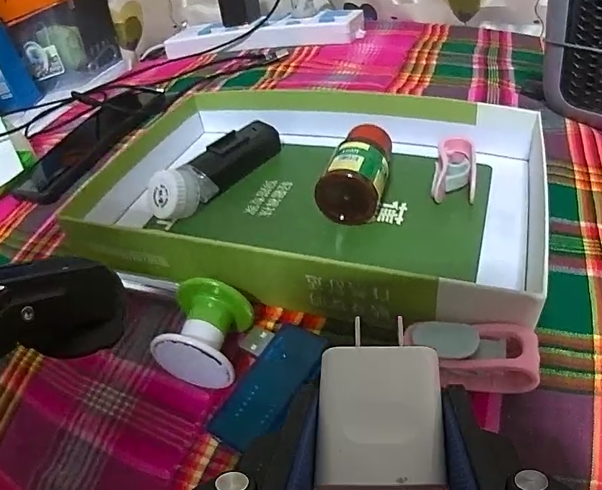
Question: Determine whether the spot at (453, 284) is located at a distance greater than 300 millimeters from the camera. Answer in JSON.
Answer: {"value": false}

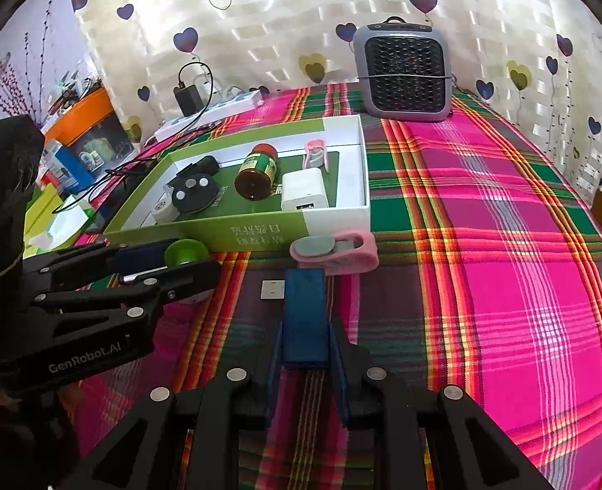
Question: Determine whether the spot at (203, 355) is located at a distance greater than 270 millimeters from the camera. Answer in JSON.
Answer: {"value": false}

